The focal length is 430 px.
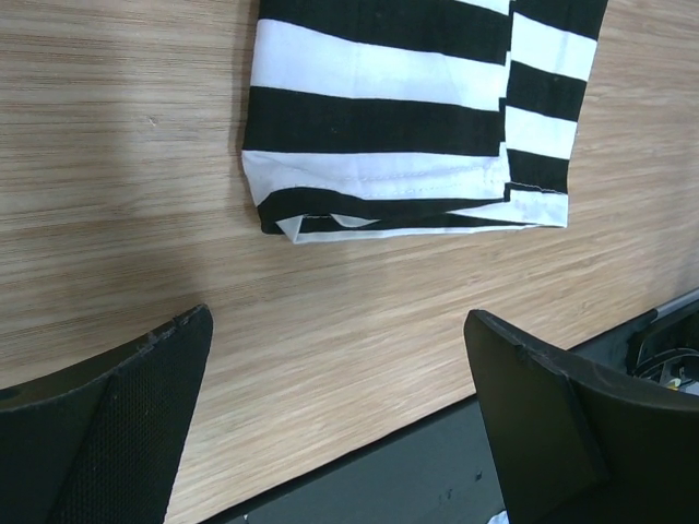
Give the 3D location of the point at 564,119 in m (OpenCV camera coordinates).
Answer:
(0.108, -0.073, 0.215)

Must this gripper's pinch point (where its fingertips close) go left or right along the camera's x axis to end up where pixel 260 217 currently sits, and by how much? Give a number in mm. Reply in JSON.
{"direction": "left", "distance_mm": 26}

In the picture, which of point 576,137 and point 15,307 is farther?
point 576,137

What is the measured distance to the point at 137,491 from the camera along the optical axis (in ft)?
0.31

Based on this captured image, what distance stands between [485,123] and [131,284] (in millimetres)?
152

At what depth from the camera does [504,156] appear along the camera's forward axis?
192mm

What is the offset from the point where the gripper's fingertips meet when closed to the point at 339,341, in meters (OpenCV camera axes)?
(-0.002, 0.015, 0.038)

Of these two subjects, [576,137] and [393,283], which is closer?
[393,283]

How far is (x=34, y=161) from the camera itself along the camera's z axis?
0.11 meters

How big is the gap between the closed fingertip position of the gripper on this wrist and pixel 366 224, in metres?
0.04

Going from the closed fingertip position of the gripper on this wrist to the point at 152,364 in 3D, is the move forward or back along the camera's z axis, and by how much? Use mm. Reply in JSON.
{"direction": "back", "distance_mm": 47}

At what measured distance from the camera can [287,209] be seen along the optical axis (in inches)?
5.26

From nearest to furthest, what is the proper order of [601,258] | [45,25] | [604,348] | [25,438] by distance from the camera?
[25,438], [45,25], [601,258], [604,348]

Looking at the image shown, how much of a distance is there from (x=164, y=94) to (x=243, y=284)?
0.07 m

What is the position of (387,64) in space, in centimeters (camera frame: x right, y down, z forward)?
(1.3, -7.3, 15.5)

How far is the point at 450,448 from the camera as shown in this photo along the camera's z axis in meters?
0.25

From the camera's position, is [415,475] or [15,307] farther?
[415,475]

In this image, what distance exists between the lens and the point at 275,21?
0.418ft

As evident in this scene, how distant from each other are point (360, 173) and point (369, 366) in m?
0.09

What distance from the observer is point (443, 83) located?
168 millimetres

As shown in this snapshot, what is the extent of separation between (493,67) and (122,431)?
184 mm

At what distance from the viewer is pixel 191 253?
0.14 m

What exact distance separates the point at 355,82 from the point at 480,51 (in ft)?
0.20

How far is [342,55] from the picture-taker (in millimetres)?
144

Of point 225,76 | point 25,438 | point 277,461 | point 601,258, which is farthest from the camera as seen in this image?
point 601,258

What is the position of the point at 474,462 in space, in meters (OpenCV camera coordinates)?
(0.078, 0.125, 0.269)

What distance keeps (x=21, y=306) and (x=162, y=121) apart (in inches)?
2.63
